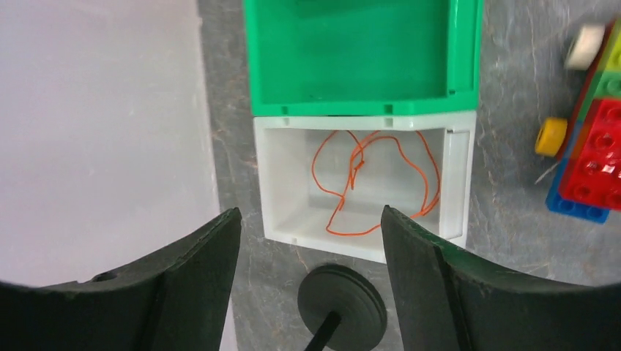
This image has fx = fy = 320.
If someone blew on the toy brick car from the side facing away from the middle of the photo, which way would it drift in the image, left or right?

left

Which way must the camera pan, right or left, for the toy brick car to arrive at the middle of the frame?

right

